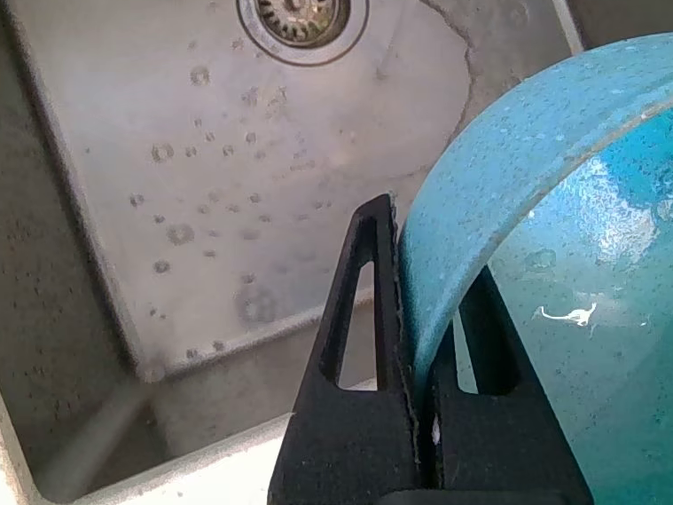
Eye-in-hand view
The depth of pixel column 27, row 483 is 275 millimetres.
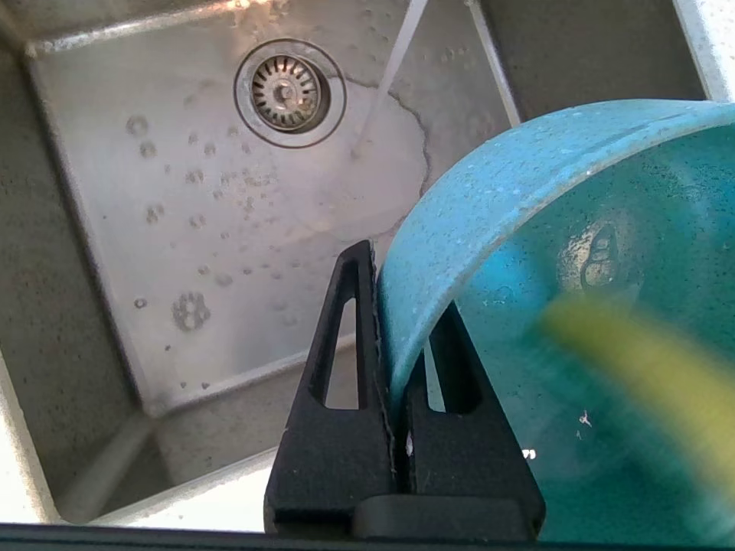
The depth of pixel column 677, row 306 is 166 millimetres.
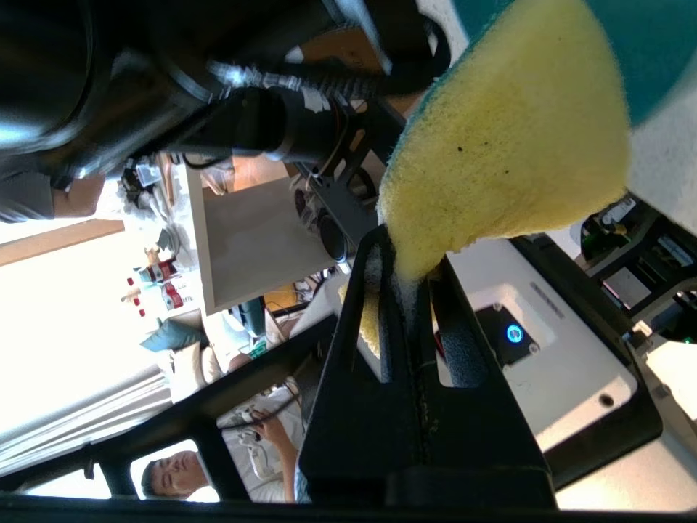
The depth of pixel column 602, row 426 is 394 millimetres.
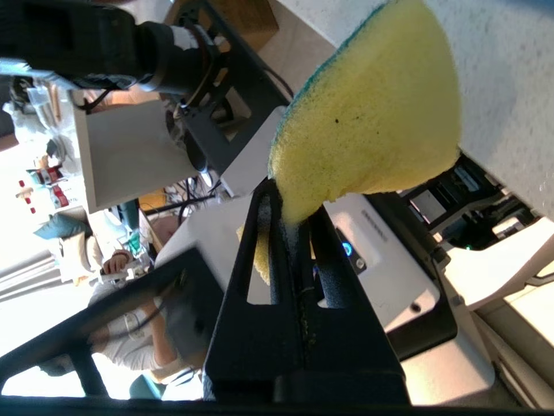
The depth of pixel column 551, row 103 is 249 millimetres.
